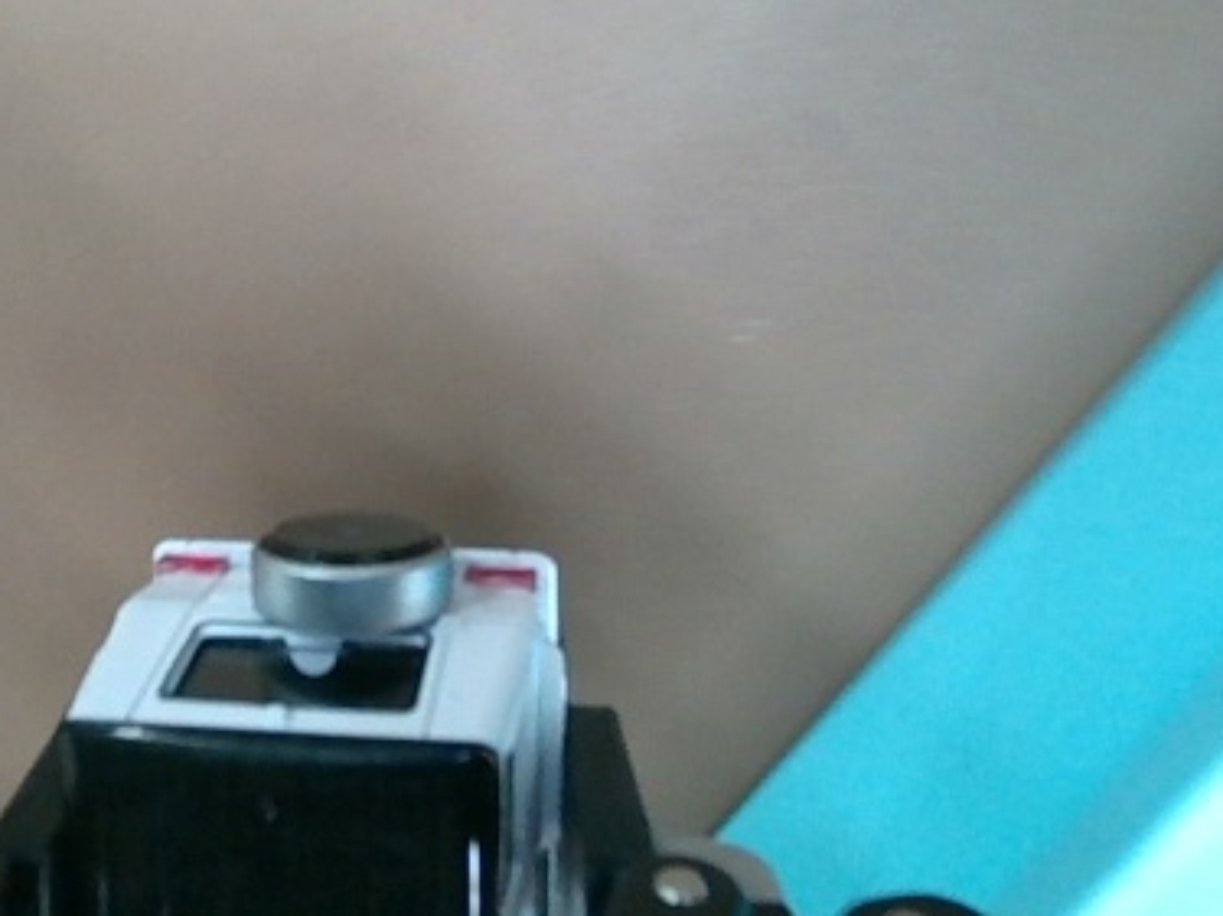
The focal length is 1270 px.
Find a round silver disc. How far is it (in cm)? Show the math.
Location: (353, 575)
Opposite edges: (252, 575), (451, 575)
Size in pixels = 451 - 252 = 199 px
Physical size: about 2.2 cm
Distance = focal length * physical size / size in pixels = 1270 * 2.2 / 199 = 14.0 cm
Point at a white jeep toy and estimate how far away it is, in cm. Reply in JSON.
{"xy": [327, 715], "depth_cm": 12.2}
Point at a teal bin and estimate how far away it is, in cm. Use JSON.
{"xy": [1208, 601], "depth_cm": 19.2}
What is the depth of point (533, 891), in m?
0.134
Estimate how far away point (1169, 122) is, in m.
0.240
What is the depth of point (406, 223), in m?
0.249
